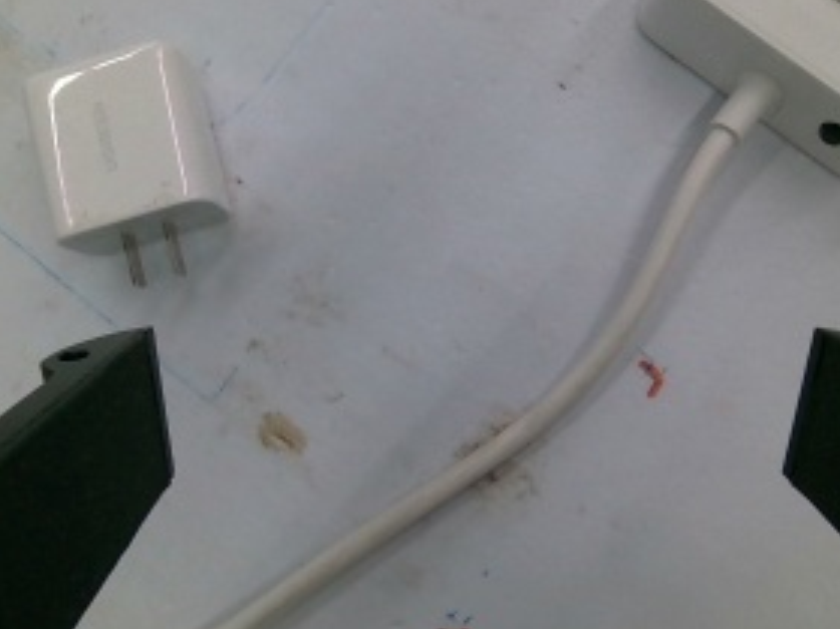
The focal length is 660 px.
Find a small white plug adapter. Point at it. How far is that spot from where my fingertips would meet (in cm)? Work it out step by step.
Where the fingertips would meet: pixel (474, 386), depth ≈ 11.4 cm
Small white plug adapter: pixel (133, 170), depth ≈ 17.8 cm
Ahead = object depth − fingertip depth = 17.8 − 11.4 = 6.4 cm
Right of the fingertips ≈ -8.7 cm
Down from the fingertips ≈ -5.5 cm
Distance = √(ahead² + right² + down²) = √(6.4² + (-8.7)² + (-5.5)²) = 12.1 cm
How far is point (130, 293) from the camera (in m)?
0.204
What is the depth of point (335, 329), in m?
0.200
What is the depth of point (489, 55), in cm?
20.3
